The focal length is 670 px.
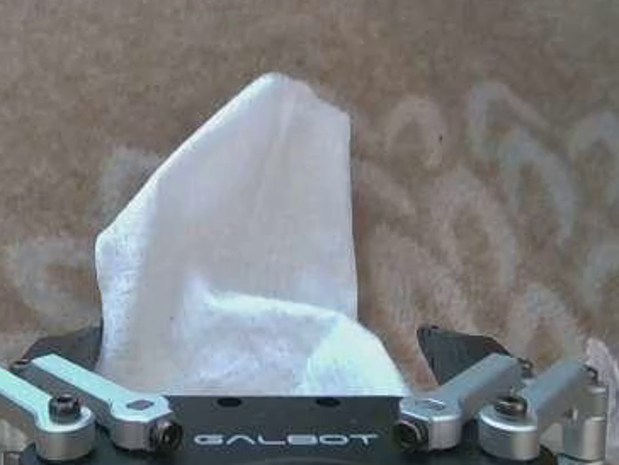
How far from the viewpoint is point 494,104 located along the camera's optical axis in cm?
35.1

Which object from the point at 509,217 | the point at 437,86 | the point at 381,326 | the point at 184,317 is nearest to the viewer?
the point at 184,317

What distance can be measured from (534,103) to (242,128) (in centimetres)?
16.9

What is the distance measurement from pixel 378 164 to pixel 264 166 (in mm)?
62

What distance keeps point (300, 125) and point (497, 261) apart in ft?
0.338

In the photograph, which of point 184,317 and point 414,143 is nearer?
point 184,317

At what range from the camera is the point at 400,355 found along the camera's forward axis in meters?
0.264

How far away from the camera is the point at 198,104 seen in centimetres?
30.9

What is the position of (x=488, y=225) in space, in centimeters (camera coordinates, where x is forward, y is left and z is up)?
(30.7, -7.9, 0.4)

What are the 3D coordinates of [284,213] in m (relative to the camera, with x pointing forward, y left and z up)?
(0.273, 0.010, 0.008)

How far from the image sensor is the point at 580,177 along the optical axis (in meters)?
0.336

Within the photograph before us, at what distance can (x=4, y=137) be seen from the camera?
0.906ft

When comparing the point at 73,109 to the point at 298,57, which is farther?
the point at 298,57

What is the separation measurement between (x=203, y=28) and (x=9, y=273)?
16.5cm

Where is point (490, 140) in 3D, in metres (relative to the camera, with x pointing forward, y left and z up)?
(0.337, -0.088, 0.046)

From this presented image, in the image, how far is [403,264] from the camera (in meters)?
0.286

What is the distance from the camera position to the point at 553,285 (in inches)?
11.71

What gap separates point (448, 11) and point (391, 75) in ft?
0.230

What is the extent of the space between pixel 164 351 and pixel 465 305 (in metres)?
0.124

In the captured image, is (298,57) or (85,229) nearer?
(85,229)

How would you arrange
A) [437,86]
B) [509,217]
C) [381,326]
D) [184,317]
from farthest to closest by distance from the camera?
[437,86] > [509,217] > [381,326] > [184,317]

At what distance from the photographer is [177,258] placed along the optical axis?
246 millimetres

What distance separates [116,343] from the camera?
22.8 cm
